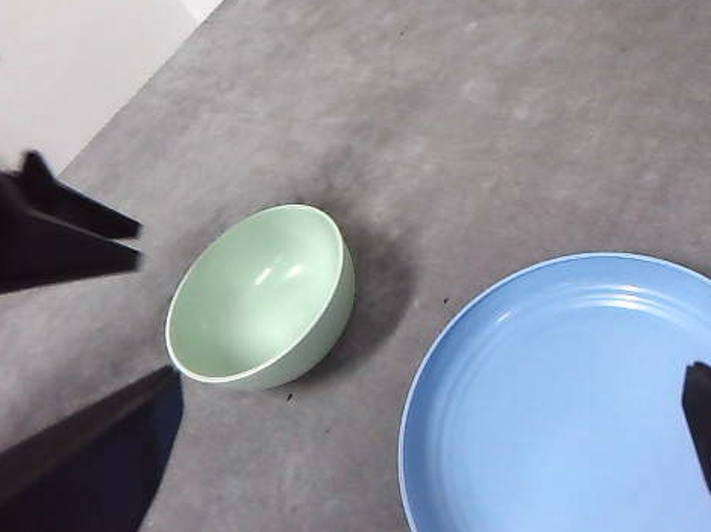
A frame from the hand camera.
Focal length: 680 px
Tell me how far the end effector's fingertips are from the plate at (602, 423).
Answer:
10.2 inches
